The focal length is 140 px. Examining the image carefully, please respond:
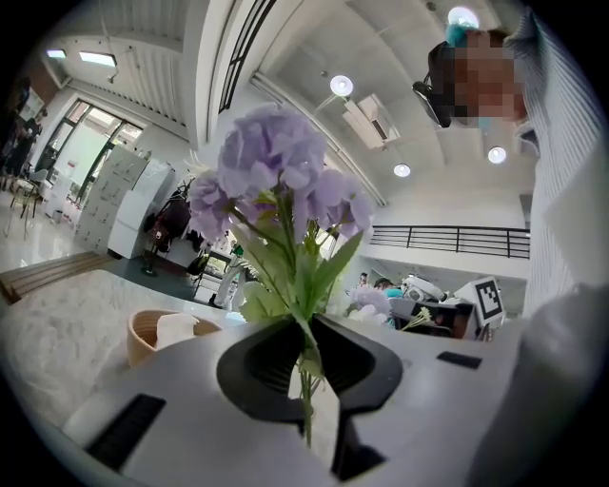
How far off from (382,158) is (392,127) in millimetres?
1797

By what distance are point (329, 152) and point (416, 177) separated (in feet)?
11.968

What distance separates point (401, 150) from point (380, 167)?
44.23 inches

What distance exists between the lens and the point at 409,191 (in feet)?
15.376

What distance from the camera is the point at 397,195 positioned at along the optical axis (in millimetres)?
5065

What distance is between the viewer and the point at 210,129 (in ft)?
6.477

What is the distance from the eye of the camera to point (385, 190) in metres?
5.490

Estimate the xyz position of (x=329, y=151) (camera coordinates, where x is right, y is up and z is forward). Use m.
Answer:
(0.805, 2.931, 4.094)

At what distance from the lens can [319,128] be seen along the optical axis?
350.9cm

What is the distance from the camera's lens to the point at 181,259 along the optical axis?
2.134m

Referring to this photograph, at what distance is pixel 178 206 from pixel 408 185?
272.80 inches

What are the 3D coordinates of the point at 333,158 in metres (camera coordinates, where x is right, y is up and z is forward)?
(0.949, 2.784, 4.246)

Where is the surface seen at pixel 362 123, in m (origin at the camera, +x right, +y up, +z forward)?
(1.616, 3.383, 3.177)

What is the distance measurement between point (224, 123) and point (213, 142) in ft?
1.898

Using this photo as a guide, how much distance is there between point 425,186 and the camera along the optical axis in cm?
420.7

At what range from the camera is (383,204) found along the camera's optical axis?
5.444 m

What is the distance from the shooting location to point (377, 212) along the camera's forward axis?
5.546 m
